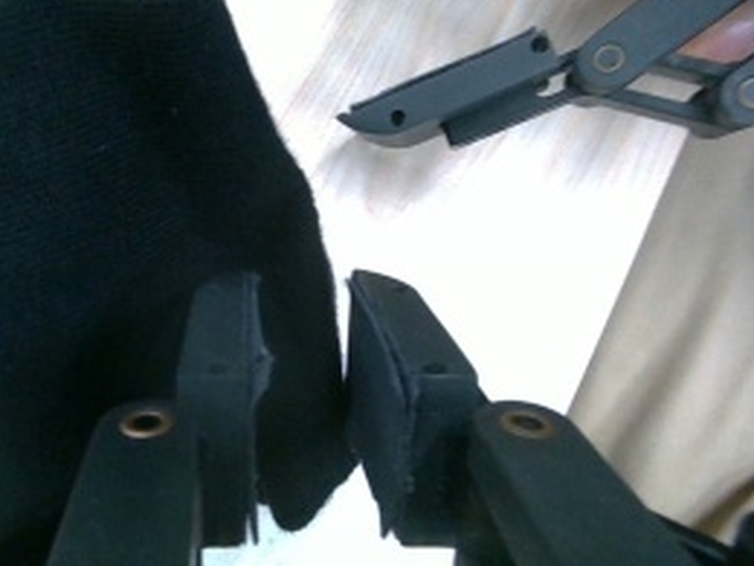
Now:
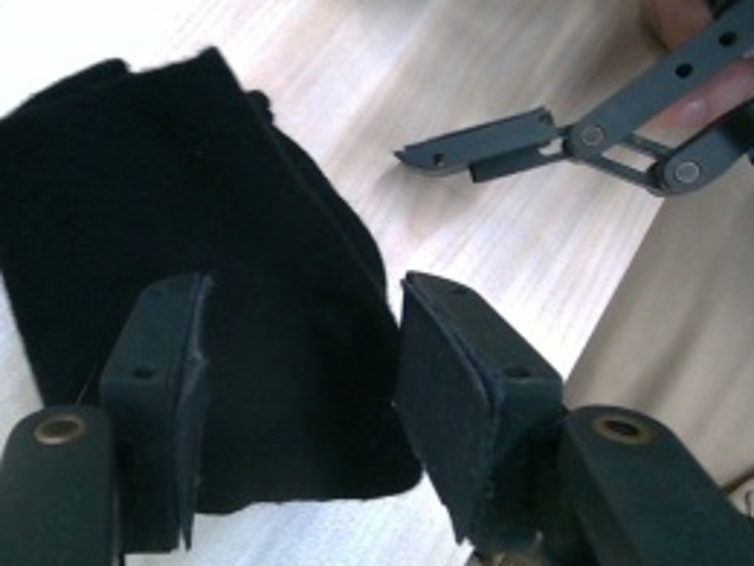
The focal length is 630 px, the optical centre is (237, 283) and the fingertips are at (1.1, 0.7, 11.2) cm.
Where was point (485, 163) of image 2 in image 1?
[464, 118]
